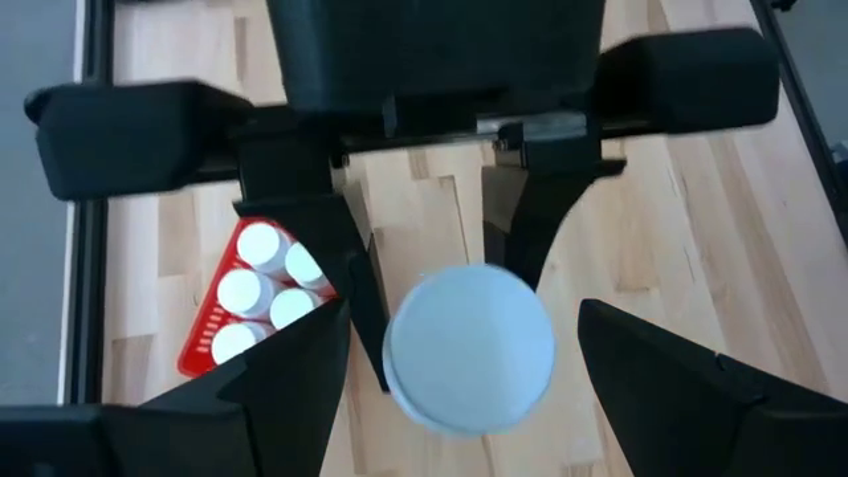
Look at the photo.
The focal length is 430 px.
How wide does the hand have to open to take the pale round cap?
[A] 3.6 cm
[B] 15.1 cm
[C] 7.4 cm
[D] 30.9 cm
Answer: A
